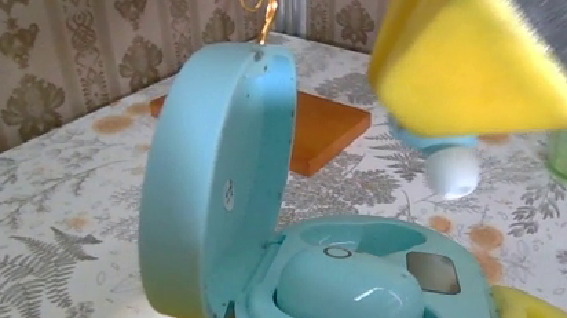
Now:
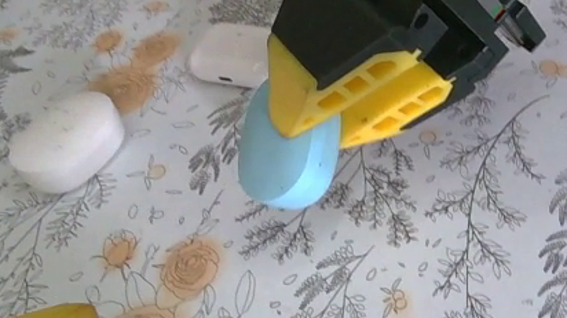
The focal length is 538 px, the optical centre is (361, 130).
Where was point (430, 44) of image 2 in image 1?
hidden
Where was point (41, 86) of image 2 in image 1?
[106, 276]
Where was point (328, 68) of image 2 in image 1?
moved
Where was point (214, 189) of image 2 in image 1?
out of view
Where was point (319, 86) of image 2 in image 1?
moved
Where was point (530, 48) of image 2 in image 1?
hidden
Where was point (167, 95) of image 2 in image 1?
hidden
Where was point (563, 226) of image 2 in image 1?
out of view
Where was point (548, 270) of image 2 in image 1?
out of view
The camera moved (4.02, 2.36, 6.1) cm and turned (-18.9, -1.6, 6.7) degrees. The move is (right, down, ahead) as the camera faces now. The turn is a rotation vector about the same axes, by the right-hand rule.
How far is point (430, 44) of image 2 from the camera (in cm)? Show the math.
Same point in image 1: hidden, so can't triangulate
Depth ≈ 19.4 cm
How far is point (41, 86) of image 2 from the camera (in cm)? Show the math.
Same point in image 1: (106, 276)
Lens distortion: small
Corrected for the turn = (106, 276) rotated by (18.9, 1.6, -6.7) degrees = (142, 121)
Parallax in x = 142 - 41 = 101 px
Pixels from centre = 142 - 361 = -219 px
Depth = (focal length × move right - pixels from centre × move ahead) / parallax = (538 × 4.02 - (-219) × 6.1) / 101 = (2162.76 - (-1335.9)) / 101 = 3498.66 / 101 = 34.6 cm
